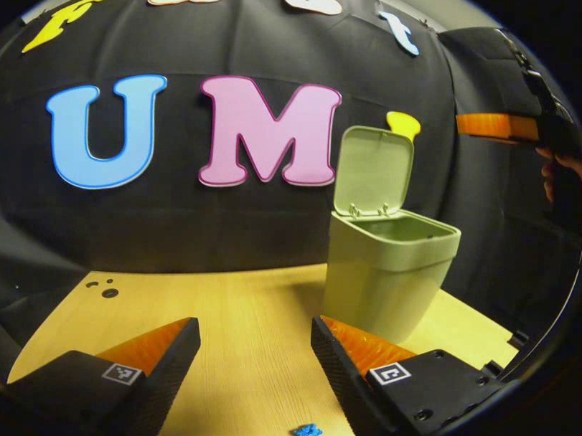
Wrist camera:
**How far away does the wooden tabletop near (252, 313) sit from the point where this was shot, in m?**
0.498 m

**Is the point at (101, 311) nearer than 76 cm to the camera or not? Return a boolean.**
true

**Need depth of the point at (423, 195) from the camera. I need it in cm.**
77.6 cm

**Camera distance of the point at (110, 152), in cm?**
38.1 cm

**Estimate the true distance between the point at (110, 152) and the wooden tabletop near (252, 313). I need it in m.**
0.549 m

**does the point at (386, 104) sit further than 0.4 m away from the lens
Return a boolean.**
true

